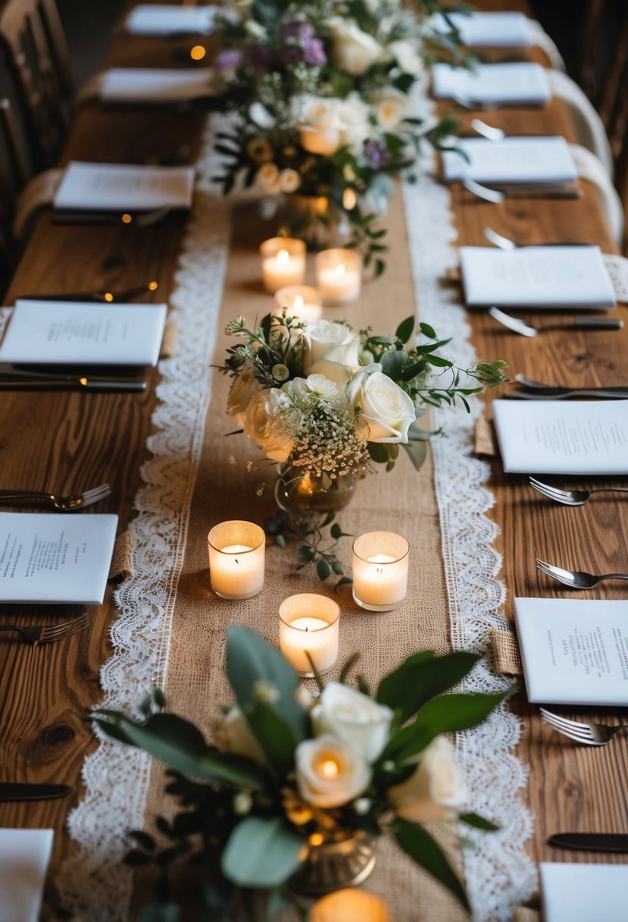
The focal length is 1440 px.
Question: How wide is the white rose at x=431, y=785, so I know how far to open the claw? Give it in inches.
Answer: 1.9 in

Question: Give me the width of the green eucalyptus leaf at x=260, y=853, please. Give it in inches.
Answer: 2.3 in

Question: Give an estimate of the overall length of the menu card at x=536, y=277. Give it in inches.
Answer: 8.6 in

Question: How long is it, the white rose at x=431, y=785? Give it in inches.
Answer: 2.7 in

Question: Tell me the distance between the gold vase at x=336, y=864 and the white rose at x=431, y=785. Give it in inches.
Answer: 5.6 in

